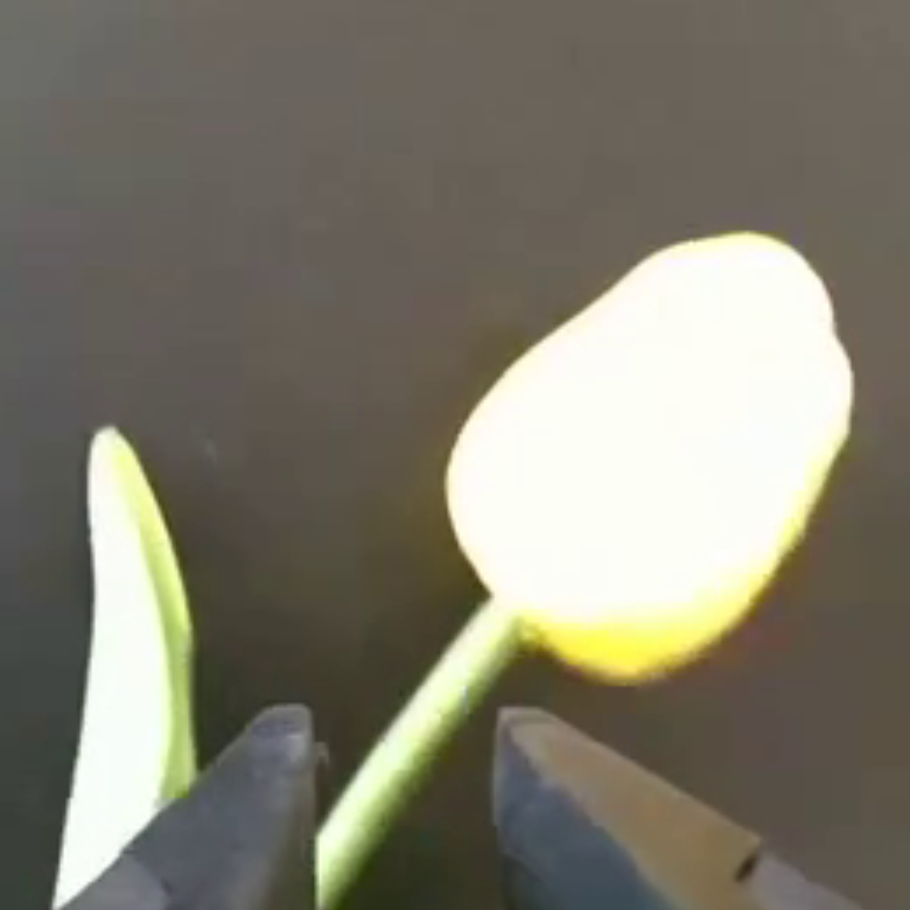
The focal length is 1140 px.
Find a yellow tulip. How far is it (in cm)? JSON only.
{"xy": [656, 435], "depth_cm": 13.2}
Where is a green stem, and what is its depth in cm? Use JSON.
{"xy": [491, 635], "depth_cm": 13.7}
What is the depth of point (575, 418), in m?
0.13
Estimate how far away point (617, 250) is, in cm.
14.3
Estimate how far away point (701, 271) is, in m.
0.14
